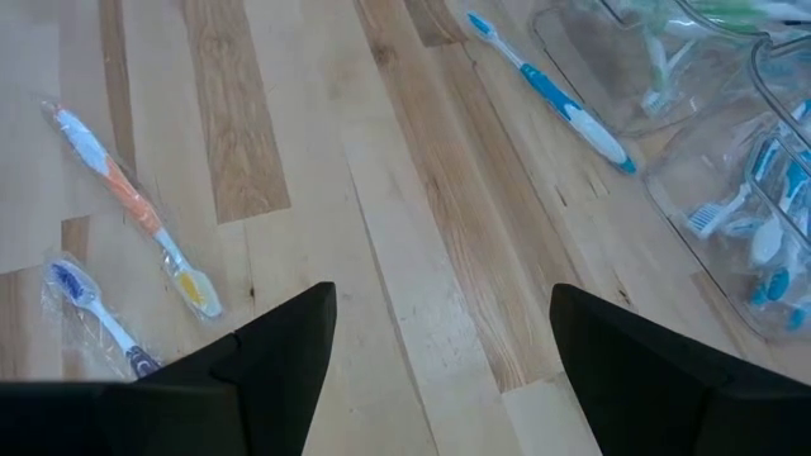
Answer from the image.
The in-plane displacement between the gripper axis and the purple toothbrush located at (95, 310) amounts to 18.1 centimeters left and 6.4 centimeters down.
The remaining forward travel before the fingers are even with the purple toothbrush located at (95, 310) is 9.7 centimeters.
